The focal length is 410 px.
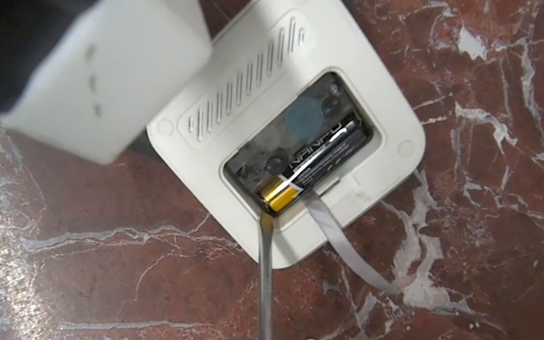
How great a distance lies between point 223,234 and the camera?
209mm

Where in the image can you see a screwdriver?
[265, 283]

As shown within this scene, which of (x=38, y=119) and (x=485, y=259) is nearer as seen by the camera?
(x=38, y=119)

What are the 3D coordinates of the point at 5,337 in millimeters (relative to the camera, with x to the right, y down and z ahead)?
(-125, 74, 183)

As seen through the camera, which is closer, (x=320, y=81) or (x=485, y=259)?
(x=320, y=81)

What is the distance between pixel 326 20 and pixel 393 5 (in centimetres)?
12.1

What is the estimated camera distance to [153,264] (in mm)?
201

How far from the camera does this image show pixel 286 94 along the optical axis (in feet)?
0.501

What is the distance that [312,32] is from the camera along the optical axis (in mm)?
147

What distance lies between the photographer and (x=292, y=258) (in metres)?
0.174

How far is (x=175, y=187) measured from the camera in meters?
0.209

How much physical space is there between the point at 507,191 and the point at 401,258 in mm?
76

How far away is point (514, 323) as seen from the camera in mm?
228

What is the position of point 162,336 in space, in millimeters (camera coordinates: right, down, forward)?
(-54, 77, 195)

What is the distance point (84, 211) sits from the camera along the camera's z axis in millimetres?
199

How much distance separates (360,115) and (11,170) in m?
0.165

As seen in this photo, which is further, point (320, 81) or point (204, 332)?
point (204, 332)

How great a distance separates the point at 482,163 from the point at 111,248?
0.209 m
